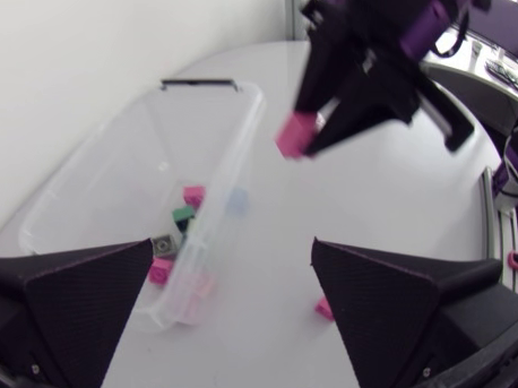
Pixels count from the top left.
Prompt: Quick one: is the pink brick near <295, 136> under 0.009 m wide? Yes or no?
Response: no

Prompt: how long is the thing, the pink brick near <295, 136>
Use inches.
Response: Roughly 1.5 in at its longest.

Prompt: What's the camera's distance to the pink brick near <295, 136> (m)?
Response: Close to 0.181 m.

